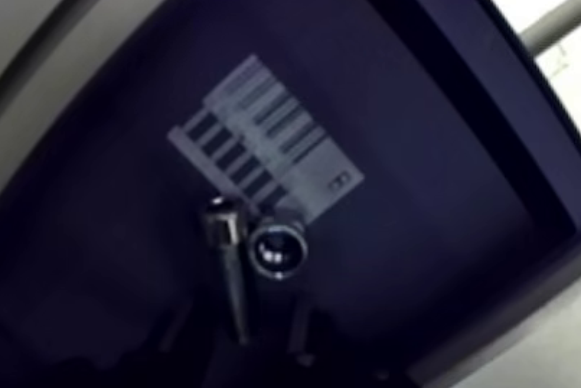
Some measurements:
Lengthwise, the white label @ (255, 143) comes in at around 5.0cm.
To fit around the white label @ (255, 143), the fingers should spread 3.5cm.
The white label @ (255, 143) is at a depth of 15.8cm.
